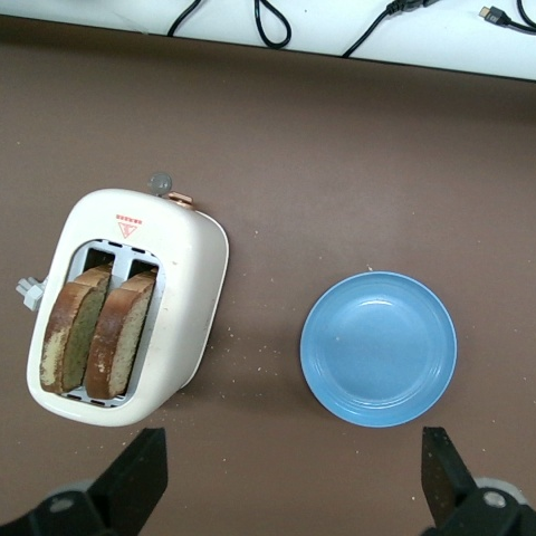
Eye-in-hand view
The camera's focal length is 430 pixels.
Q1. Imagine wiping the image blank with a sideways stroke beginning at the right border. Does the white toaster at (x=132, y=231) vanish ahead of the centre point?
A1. No

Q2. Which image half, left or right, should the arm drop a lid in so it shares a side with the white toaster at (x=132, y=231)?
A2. Left

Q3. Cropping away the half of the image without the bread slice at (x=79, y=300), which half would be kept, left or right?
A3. Left

